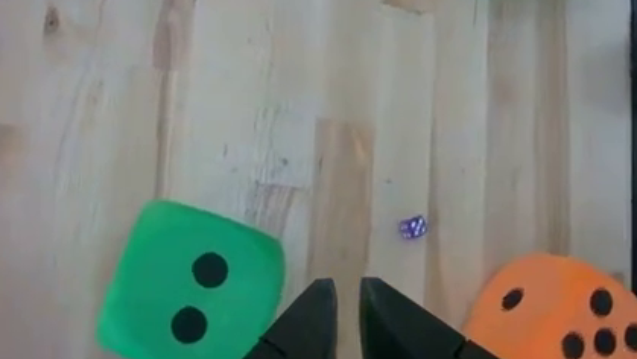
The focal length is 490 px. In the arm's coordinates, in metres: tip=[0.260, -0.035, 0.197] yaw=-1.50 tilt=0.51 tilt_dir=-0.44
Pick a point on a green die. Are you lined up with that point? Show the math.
Green die: pixel (198, 280)
Going straight down, the gripper lands at: (254, 273)
Offset right in the picture ≈ -0.027 m
Offset up in the picture ≈ -0.003 m
Picture right, in the arm's axes = (cos(yaw), sin(yaw)) = (cos(-1.50), sin(-1.50)) = (0.071, -0.997)
Picture up, in the arm's axes = (-sin(yaw), cos(yaw)) = (0.997, 0.071)
Move = offset right × picture right + offset up × picture up = -0.027 × (0.071, -0.997) + (-0.003) × (0.997, 0.071) = (-0.005, 0.027) m
New position = tip + move = (0.260, -0.035) + (-0.005, 0.027) = (0.255, -0.008) m
Length of the move = √((-0.005)² + 0.027²) = 0.027 m
Lined up (within 0.02 m)? 0.027 ≥ 0.02, so no
